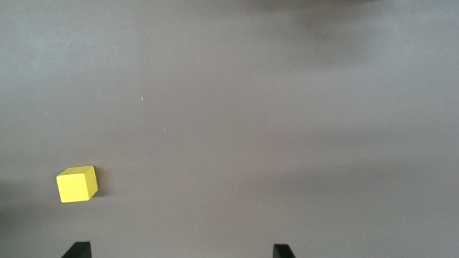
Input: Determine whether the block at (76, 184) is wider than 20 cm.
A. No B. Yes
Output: A
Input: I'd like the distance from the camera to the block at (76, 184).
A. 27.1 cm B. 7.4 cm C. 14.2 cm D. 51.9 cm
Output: D
